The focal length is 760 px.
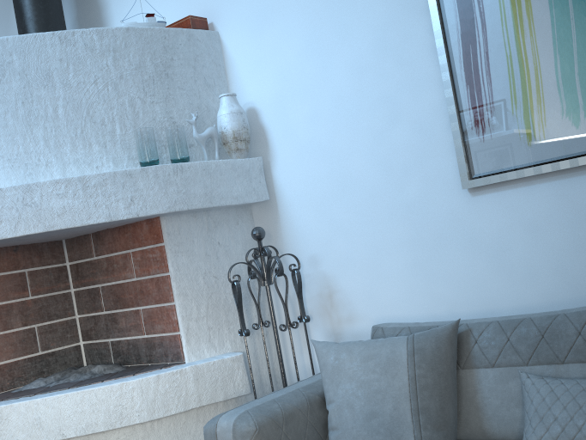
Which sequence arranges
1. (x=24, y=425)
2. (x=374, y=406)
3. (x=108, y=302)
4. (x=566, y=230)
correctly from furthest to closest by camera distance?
(x=108, y=302), (x=24, y=425), (x=566, y=230), (x=374, y=406)

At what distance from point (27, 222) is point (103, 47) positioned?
0.92 meters

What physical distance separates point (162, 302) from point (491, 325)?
171 cm

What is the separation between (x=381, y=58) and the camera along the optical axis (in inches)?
136

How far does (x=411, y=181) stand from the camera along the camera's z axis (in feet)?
11.2

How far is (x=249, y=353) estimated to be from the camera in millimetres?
3839

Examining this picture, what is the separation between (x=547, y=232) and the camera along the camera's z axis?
3.06 meters

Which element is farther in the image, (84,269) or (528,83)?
(84,269)

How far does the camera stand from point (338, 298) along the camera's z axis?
372 centimetres

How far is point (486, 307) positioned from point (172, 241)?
1.49 metres

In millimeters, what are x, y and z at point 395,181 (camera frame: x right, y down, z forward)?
(469, -173, 3468)

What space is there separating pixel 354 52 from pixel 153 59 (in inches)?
39.3

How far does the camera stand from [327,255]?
374cm

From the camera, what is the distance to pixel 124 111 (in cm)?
366

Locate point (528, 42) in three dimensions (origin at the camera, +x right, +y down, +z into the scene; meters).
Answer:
(0.93, -0.70, 3.01)

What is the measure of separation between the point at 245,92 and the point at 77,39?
874 millimetres

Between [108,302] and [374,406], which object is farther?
[108,302]

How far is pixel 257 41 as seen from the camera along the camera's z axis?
12.8ft

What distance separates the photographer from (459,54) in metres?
3.19

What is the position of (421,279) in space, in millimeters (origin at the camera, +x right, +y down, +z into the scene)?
(580, 269, 3427)

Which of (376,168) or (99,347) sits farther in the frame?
(99,347)

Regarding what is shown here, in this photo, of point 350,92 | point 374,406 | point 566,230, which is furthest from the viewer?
point 350,92

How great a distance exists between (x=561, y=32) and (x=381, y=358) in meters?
1.44
